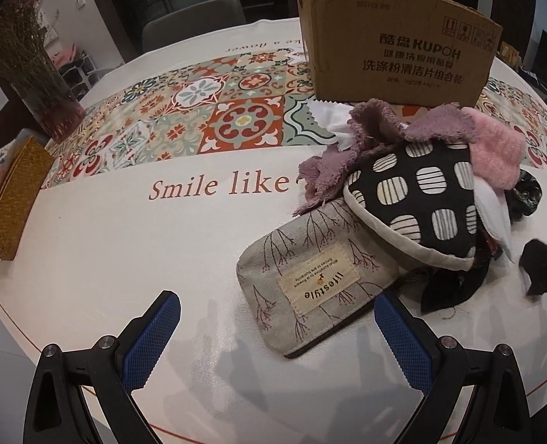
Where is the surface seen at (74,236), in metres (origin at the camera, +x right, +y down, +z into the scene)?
(-0.262, 0.017, 0.227)

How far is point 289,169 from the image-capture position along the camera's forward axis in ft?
0.696

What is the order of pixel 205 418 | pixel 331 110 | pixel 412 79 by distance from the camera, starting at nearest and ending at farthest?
1. pixel 205 418
2. pixel 331 110
3. pixel 412 79

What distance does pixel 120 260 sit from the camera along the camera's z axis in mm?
196

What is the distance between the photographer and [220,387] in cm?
13.4

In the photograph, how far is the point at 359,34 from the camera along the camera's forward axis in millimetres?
164

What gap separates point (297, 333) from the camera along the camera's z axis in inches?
5.38

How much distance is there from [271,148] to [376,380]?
22.2cm

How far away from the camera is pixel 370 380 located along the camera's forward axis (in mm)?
121

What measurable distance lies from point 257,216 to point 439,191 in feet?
0.451

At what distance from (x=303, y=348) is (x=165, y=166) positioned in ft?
0.760

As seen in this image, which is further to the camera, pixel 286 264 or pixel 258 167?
pixel 258 167

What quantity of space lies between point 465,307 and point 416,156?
0.404ft

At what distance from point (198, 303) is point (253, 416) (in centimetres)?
9.5

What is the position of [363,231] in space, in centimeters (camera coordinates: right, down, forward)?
(6.1, 0.6, 15.1)

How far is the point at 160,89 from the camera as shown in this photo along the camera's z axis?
36.6 centimetres

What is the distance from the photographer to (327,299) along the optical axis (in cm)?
14.3

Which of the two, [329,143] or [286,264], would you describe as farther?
[329,143]

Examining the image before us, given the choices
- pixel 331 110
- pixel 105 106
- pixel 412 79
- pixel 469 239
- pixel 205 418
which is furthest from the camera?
pixel 105 106

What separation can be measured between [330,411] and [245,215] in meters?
0.165

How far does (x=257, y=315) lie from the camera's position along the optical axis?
14.3cm

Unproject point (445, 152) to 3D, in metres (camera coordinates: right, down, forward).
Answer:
(0.100, -0.041, 0.106)

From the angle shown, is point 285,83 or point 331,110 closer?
point 331,110
